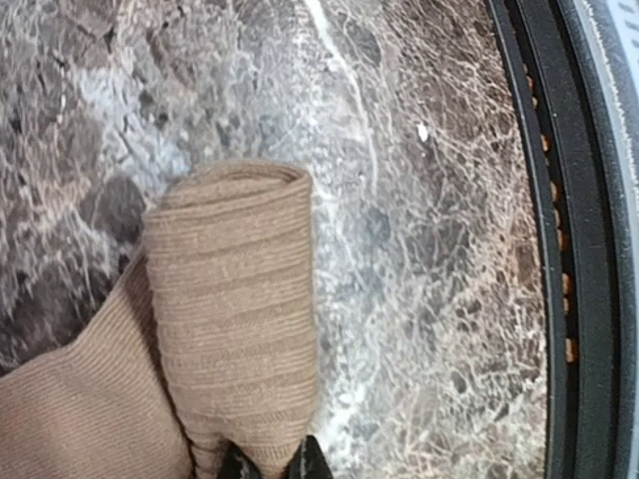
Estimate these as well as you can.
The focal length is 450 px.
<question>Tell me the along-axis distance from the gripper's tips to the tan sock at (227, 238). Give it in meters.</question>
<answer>0.010</answer>
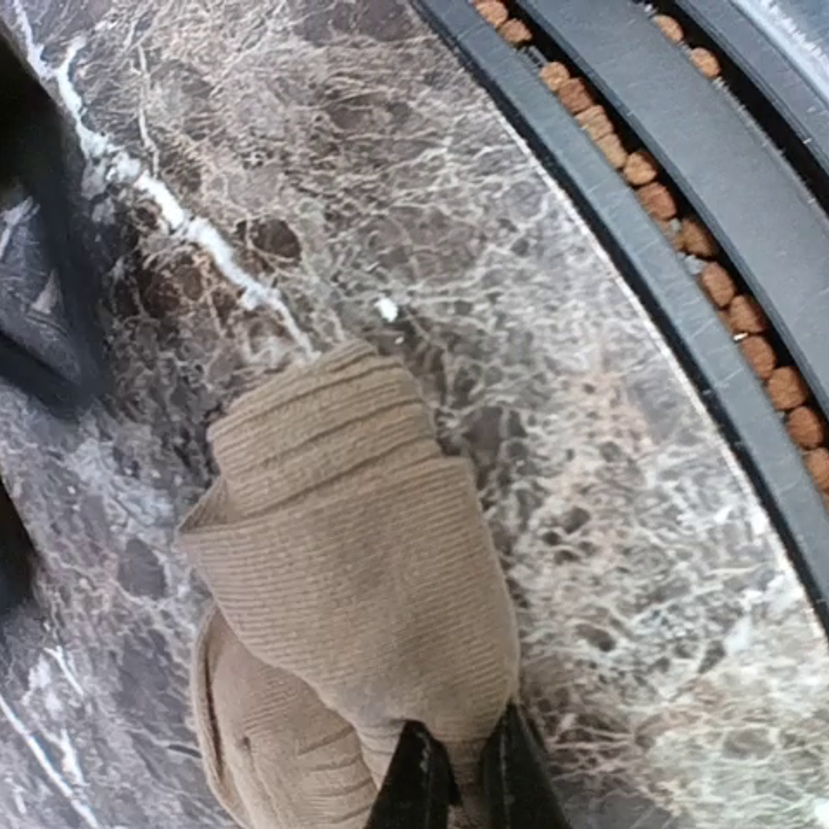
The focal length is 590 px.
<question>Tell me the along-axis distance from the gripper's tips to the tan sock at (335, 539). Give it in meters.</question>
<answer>0.020</answer>
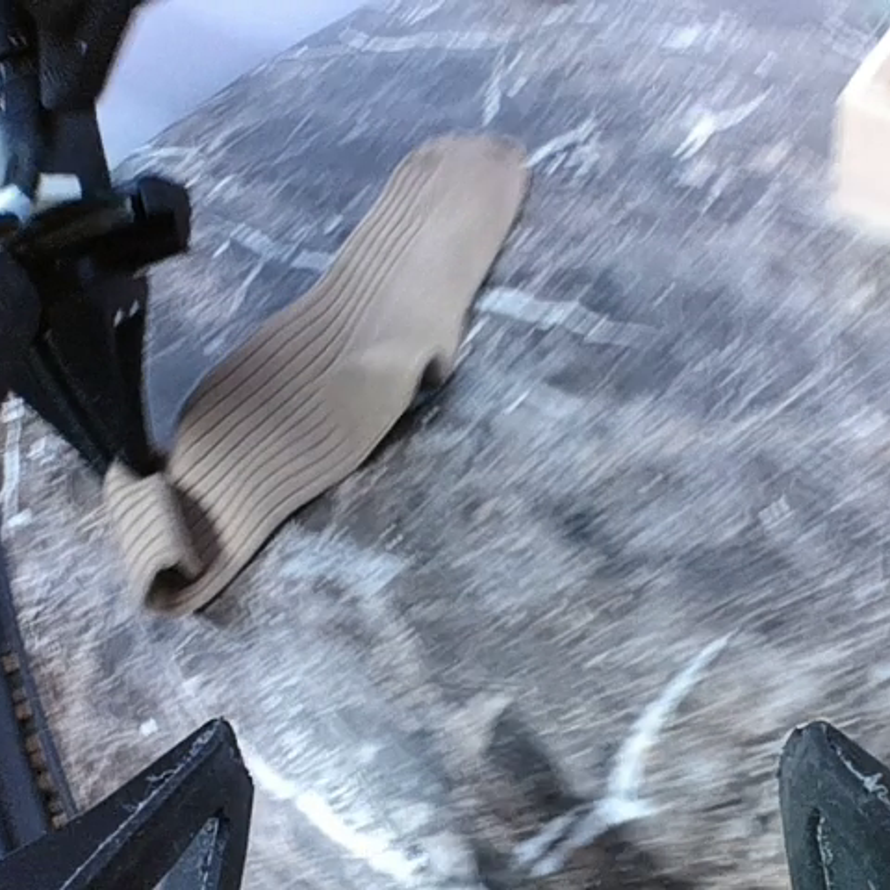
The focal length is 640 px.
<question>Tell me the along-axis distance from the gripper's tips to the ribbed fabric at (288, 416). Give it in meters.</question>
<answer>0.139</answer>
